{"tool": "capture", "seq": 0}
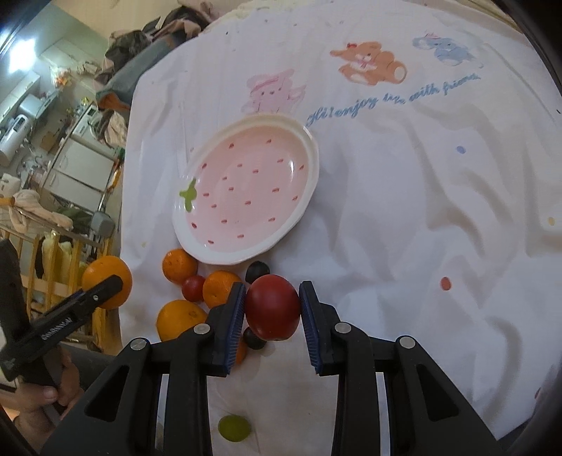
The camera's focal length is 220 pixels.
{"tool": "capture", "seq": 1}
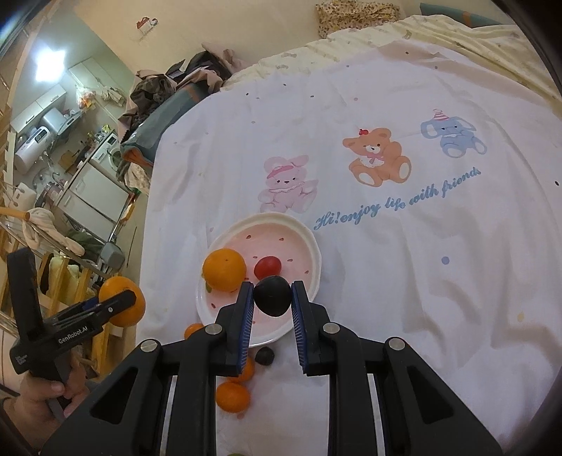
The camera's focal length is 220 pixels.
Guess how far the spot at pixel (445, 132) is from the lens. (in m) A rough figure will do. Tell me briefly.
The camera is 0.25 metres from the spot at pixel (445, 132).
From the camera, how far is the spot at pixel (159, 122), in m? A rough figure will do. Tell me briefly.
0.54 metres from the camera.
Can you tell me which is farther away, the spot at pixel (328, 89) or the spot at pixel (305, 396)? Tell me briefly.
The spot at pixel (328, 89) is farther.
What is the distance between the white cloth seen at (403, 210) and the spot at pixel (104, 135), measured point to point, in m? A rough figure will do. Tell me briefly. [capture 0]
1.03 metres
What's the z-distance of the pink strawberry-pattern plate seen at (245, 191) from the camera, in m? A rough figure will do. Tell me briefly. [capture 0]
Looks like 0.26 metres.
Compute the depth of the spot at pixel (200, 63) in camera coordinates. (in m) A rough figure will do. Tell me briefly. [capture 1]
The camera is 0.93 metres from the spot at pixel (200, 63).
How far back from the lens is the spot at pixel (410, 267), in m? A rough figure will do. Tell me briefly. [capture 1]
I'd estimate 0.21 metres.
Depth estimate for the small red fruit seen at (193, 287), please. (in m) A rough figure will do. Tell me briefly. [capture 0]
Estimated at 0.22 metres.
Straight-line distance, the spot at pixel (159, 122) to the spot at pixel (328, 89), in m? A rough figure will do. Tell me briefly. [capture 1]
That's roughly 0.51 metres.
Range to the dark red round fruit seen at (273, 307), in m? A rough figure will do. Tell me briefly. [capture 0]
Its depth is about 0.10 metres.
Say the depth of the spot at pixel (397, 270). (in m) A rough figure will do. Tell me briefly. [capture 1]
I'd estimate 0.22 metres.
